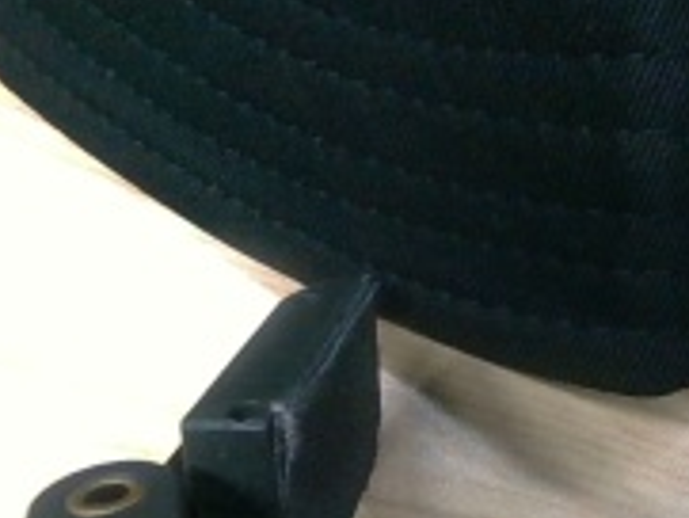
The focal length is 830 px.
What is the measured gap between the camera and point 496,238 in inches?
5.09

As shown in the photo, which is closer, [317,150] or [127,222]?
[317,150]

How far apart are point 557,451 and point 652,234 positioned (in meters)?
0.04

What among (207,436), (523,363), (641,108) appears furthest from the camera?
(523,363)

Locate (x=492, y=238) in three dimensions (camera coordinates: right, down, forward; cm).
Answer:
(2.4, -0.3, 13.0)

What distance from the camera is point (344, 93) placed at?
0.439 feet

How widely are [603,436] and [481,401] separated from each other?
2.2cm

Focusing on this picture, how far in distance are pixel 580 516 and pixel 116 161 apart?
10.6 centimetres

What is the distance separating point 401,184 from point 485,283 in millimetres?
21

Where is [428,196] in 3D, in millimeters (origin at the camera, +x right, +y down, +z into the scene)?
(14, -10, 133)

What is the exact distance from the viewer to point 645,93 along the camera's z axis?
107 millimetres

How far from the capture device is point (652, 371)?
0.12m

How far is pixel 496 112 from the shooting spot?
0.396ft

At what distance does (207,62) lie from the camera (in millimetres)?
150

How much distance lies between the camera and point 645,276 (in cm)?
12.0

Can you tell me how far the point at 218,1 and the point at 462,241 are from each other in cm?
5.6

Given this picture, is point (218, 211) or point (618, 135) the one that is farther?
point (218, 211)

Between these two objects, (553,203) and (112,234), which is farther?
(112,234)

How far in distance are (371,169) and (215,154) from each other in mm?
32

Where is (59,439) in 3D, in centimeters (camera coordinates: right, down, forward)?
(-4.9, 3.2, 15.6)

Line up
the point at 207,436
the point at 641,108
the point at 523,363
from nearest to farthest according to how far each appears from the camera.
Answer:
1. the point at 207,436
2. the point at 641,108
3. the point at 523,363

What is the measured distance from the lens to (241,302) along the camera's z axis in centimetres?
15.7

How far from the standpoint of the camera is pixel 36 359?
16.3 centimetres
